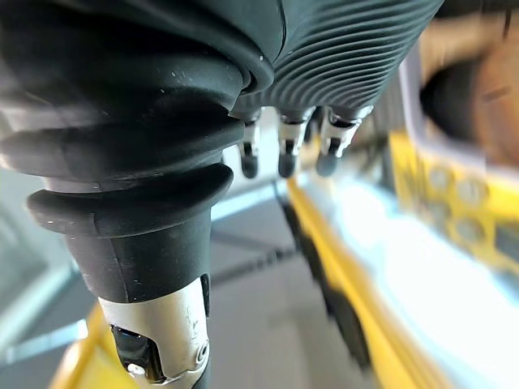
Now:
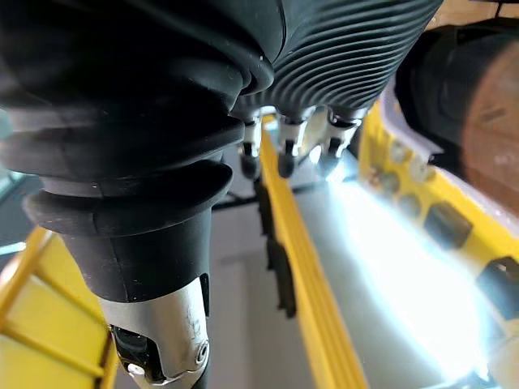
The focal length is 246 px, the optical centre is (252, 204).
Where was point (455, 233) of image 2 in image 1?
out of view
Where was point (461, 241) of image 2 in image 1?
out of view
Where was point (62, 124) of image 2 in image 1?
on the gripper
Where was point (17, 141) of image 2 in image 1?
on the gripper
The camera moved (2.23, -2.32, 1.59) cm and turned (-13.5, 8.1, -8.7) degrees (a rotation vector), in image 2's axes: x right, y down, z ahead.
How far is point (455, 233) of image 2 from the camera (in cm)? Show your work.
Match in image 1: out of view, so can't triangulate
Depth: about 68.7 cm
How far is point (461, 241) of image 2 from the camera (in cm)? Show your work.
Match in image 1: out of view, so can't triangulate
Depth: about 67.4 cm
